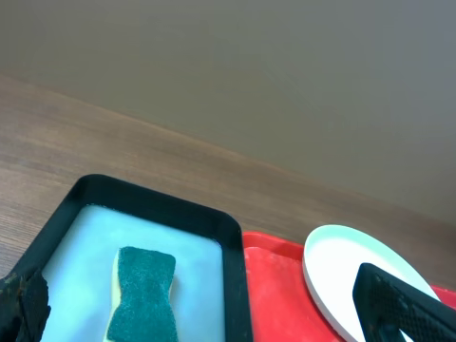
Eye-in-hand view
(1) Identify which of the green sponge at (142, 323) and the white plate at (340, 247) is farther from the gripper's fingertips.
Solution: white plate
(2) Someone wants to drag the red tray at (288, 319) to the green sponge at (142, 323). Do they drag it right or left in the picture?
Solution: left
(3) Image-space vertical direction of the red tray at (288, 319) relative to the white plate at (340, 247): up or down?
Solution: down
